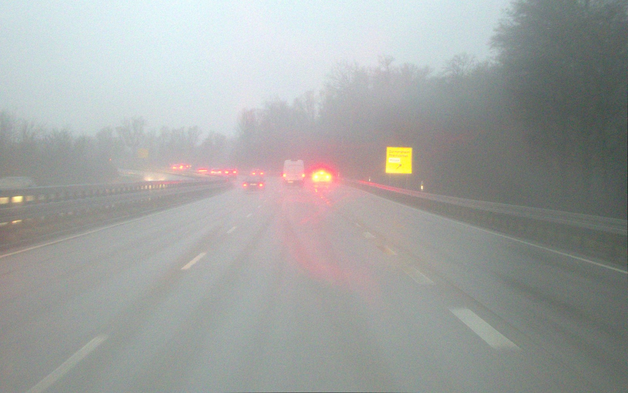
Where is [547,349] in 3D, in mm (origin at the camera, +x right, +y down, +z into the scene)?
(2144, 1422, 10204)

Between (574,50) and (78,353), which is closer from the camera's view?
(78,353)

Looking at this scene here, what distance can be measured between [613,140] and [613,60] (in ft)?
8.54

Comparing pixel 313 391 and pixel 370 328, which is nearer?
pixel 313 391

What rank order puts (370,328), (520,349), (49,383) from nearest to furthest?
(49,383), (520,349), (370,328)

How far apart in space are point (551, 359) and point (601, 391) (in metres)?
1.66

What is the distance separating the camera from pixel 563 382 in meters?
8.58

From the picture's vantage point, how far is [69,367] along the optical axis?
29.4 feet

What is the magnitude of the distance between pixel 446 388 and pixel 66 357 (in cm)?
336

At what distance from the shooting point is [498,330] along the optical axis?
445 inches

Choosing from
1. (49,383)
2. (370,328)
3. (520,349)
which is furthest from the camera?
(370,328)

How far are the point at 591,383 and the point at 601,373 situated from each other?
533 mm

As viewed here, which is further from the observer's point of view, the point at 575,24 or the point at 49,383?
the point at 575,24

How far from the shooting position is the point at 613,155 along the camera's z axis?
123 ft

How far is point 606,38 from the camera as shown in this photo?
36856 millimetres

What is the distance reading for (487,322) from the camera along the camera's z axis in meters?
12.1

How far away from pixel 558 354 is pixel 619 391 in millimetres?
1789

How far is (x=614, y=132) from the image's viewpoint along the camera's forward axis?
37374 millimetres

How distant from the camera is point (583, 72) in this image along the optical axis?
37394 millimetres

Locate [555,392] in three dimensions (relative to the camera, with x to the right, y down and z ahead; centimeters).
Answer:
(176, 144, 812)

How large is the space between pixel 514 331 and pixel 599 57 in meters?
27.5

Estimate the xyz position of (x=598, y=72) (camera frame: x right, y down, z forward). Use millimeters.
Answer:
(9479, -3953, 37119)

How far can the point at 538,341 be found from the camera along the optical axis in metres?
10.6
